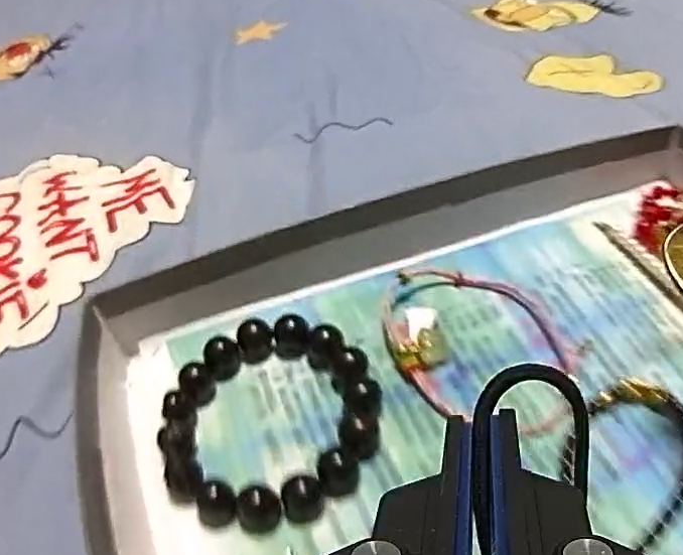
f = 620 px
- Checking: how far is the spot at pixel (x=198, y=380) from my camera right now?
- around 22.7 cm
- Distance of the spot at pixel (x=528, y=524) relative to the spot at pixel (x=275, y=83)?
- around 38.3 cm
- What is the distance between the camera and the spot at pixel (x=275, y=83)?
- around 41.9 cm
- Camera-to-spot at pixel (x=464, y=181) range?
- around 26.2 cm
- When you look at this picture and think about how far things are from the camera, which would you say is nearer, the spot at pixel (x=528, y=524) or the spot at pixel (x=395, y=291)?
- the spot at pixel (x=528, y=524)
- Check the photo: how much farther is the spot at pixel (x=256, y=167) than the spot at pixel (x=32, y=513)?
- around 14.3 cm
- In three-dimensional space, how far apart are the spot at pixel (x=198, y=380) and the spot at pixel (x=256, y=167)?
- around 14.8 cm
